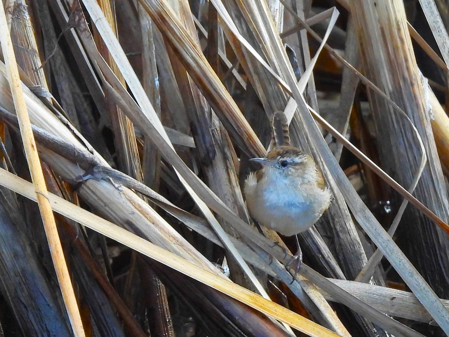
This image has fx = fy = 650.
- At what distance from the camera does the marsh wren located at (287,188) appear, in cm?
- 42.0 cm
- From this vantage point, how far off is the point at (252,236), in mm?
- 369 mm
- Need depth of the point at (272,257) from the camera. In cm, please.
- 37.9 cm
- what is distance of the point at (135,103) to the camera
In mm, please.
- 363 mm
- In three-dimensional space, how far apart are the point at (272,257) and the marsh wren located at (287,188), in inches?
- 2.3 in
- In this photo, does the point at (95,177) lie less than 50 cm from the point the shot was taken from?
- yep
